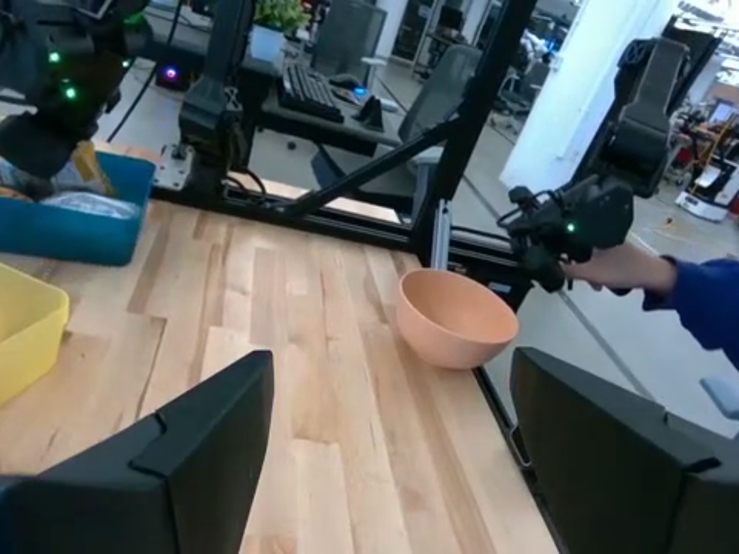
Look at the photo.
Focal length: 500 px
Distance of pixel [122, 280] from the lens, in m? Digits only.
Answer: 0.548
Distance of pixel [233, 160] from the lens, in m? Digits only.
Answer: 0.754
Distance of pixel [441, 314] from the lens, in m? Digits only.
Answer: 0.659
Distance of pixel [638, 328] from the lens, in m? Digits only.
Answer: 2.930
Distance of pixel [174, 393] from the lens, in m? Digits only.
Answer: 0.440
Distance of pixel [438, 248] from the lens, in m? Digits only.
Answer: 0.799
